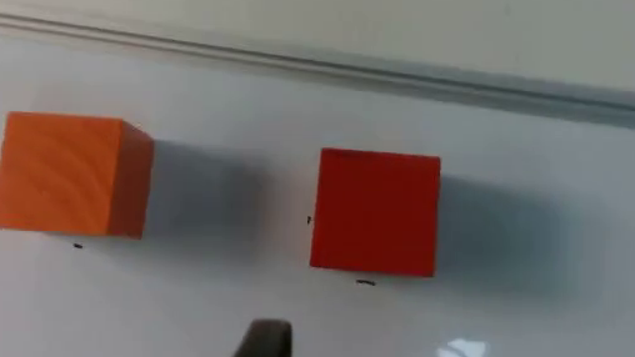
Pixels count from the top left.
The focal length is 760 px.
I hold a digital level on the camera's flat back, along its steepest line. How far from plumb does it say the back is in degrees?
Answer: 78
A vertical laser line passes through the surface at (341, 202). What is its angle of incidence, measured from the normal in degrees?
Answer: 3
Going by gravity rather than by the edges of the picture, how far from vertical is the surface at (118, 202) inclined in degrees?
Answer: 0
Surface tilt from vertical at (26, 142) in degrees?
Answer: 85
